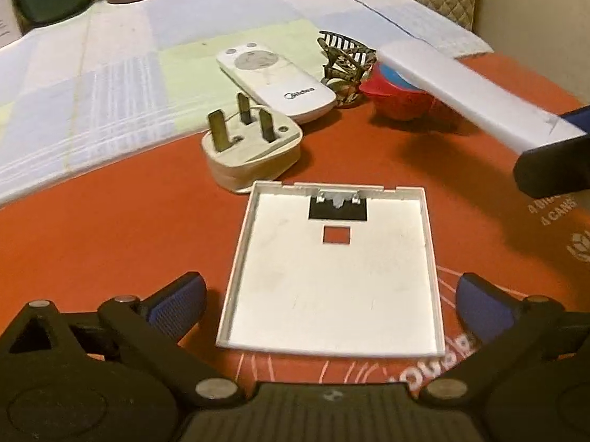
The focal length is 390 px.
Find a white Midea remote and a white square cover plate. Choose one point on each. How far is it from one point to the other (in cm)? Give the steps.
White Midea remote: pixel (274, 89), depth ~ 24.4 cm
White square cover plate: pixel (335, 273), depth ~ 16.8 cm
Offset in the image plane ~ 10.5 cm
Depth offset = 24.4 - 16.8 = 7.6 cm
Total distance = sqrt(offset in the image plane**2 + depth offset**2) = sqrt(10.5**2 + 7.6**2) = 13.0 cm
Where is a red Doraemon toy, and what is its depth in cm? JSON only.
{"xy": [398, 99], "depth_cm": 22.6}
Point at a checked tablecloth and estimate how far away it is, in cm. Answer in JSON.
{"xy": [132, 57], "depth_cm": 31.2}
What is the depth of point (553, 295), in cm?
16.0
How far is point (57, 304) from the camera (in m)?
0.15
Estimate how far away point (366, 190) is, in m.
0.20
